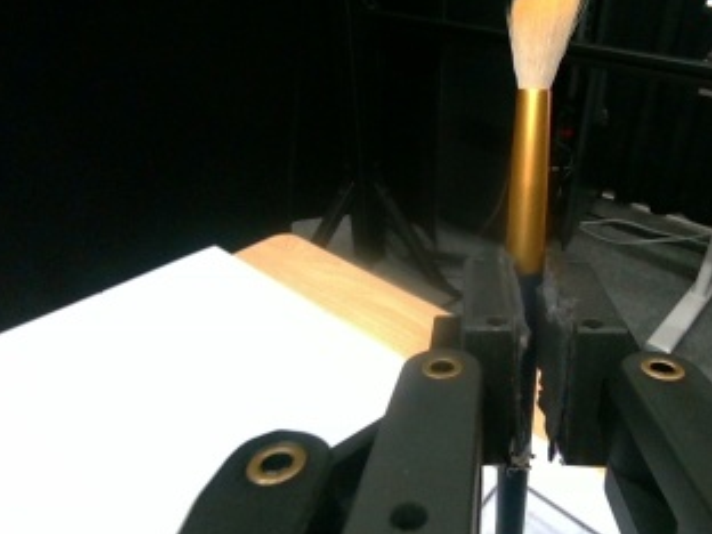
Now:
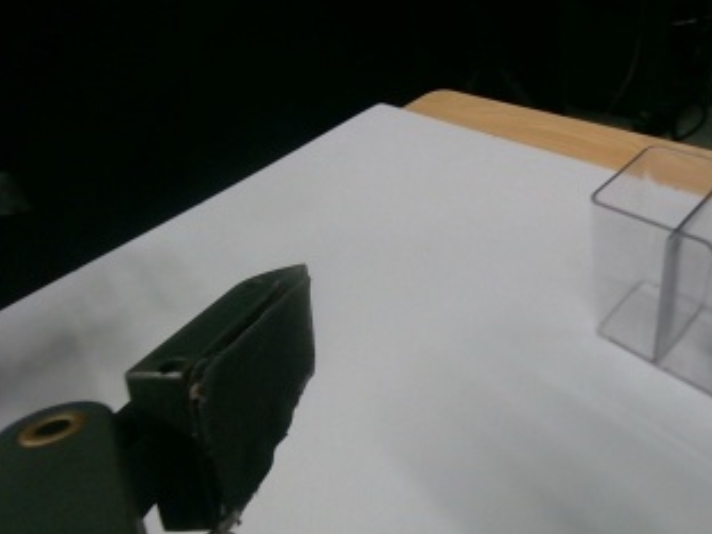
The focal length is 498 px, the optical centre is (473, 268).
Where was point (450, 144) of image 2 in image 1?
[276, 315]
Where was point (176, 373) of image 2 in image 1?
on the gripper
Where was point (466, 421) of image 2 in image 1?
out of view
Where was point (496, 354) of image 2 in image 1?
out of view
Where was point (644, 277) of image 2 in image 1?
out of view
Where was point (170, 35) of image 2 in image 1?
out of view
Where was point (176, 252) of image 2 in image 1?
out of view
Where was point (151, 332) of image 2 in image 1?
out of view
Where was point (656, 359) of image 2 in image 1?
out of view
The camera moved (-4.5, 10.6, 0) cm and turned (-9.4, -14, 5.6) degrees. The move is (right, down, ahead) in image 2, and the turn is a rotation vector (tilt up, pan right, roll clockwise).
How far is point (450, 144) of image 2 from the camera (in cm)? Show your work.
Same point in image 1: (276, 315)
Lens distortion: small
Corrected for the turn = (276, 315) rotated by (9.4, 14, -5.6) degrees = (408, 245)
Parallax in y = 245 − 144 = 101 px
Pixels from centre = 245 − 268 = -23 px
Depth = (focal length × move down − pixels from centre × move ahead) / parallax = (498 × 10.6 − (-23) × 0) / 101 = (5278.8 − 0) / 101 = 5278.8 / 101 = 52.3 cm
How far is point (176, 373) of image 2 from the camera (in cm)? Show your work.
Same point in image 1: it moves with the camera, so can't triangulate
Depth by eye ≈ 5.9 cm
